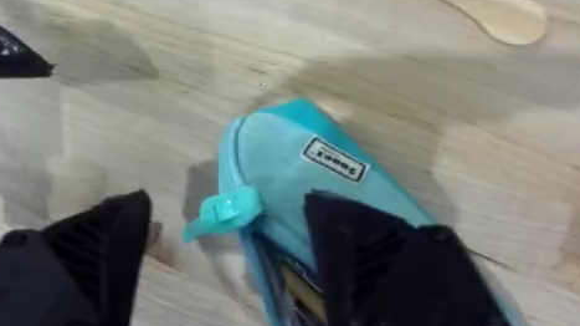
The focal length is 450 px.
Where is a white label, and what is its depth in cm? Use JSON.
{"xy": [322, 153], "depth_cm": 24.8}
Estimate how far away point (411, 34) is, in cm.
26.7
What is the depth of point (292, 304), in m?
0.208
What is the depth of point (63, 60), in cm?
32.3
